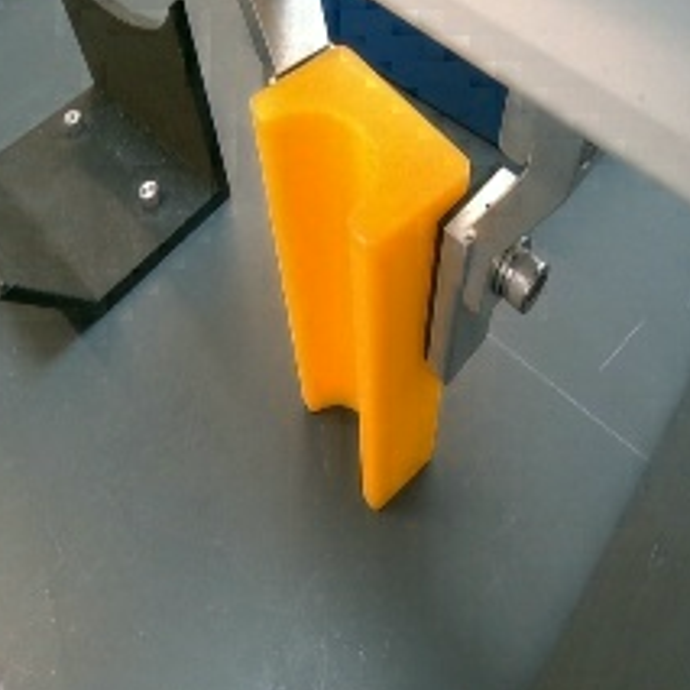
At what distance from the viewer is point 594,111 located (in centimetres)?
7.1

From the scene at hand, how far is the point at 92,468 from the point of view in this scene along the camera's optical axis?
0.196 m

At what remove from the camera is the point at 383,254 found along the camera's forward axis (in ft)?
0.342

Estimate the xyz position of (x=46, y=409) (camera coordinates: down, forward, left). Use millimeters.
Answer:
(20, 210, 124)

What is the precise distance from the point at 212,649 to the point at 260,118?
123mm

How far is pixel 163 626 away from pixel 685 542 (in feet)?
0.532

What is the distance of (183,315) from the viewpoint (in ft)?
0.747

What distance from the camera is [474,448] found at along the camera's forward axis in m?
0.186

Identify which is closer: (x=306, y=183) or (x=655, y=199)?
(x=306, y=183)

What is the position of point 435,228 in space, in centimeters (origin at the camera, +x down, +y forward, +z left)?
(-1.9, 10.9, -1.9)

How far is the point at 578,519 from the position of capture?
17.0 cm

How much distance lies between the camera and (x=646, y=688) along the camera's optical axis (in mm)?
119

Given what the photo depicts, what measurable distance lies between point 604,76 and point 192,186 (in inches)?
8.74

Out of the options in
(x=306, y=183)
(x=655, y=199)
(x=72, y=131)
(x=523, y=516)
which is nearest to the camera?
(x=306, y=183)

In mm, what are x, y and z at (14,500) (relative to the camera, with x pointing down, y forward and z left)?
(45, 192, 126)

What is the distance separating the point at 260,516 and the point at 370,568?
0.138 ft

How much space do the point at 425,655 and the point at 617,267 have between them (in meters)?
0.153

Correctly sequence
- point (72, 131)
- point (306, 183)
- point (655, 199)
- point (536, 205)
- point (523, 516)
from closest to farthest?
point (536, 205) < point (306, 183) < point (523, 516) < point (655, 199) < point (72, 131)

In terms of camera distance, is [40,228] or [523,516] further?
[40,228]

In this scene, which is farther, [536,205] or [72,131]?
[72,131]

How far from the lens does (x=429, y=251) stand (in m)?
0.112

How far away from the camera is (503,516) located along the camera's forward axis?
0.173m

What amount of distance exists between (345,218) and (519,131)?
5.0 cm
